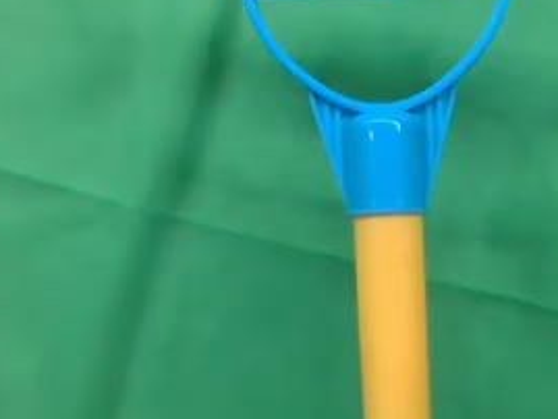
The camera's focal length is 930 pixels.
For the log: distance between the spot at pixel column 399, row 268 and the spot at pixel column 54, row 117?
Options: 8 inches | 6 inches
8 inches
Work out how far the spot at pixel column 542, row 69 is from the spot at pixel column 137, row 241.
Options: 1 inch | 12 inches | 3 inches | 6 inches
6 inches
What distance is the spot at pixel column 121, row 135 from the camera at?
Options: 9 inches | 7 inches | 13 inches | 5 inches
13 inches
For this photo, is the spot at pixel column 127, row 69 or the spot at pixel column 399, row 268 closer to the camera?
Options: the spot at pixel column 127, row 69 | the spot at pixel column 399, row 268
the spot at pixel column 399, row 268
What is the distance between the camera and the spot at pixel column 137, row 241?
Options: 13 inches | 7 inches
13 inches
